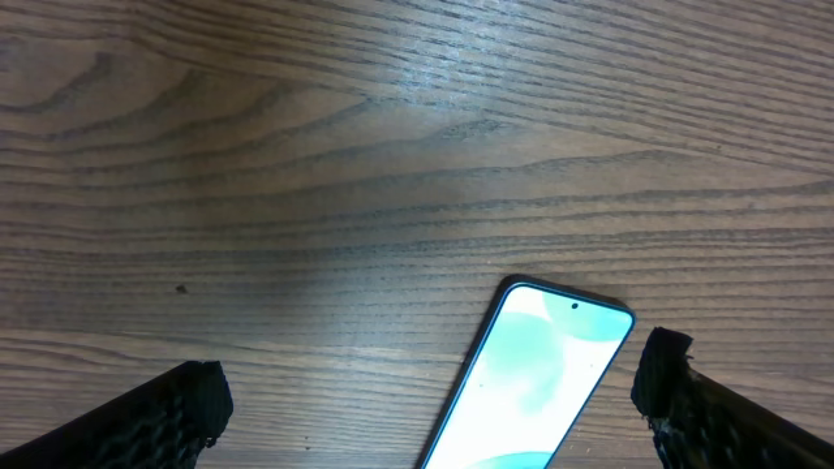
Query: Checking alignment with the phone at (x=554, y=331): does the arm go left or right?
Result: right
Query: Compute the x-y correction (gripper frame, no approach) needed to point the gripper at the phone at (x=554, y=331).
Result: right 6.9 cm and down 6.5 cm
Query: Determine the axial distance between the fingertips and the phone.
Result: 9.9 cm
